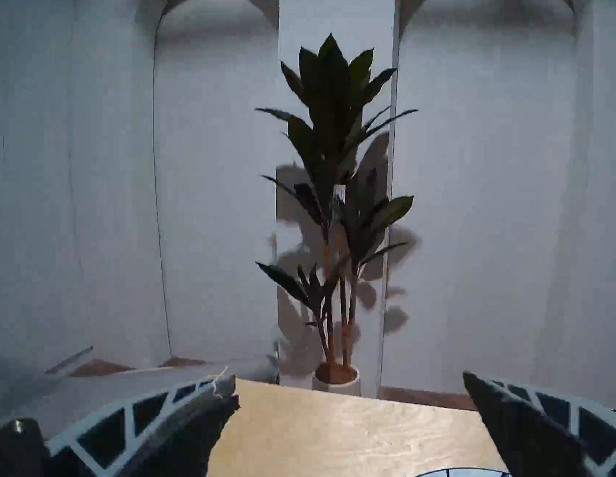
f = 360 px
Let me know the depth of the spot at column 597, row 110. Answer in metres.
around 1.17 m
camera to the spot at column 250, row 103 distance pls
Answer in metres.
around 1.79 m
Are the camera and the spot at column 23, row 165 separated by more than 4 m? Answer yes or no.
no
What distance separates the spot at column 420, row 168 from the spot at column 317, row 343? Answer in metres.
around 0.95 m
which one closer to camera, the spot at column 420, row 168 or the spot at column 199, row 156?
the spot at column 420, row 168
